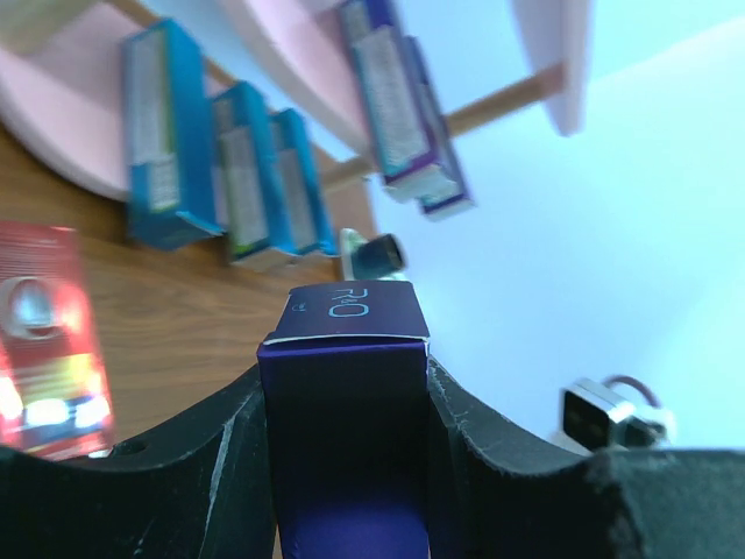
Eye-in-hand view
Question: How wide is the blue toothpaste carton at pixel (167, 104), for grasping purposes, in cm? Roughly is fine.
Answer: I'd say 6 cm.

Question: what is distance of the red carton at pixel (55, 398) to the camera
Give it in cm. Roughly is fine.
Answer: The depth is 23 cm.

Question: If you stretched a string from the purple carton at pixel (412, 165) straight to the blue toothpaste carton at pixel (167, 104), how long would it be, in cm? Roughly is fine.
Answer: That's roughly 19 cm.

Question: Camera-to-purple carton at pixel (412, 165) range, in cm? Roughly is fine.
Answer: The purple carton at pixel (412, 165) sits about 34 cm away.

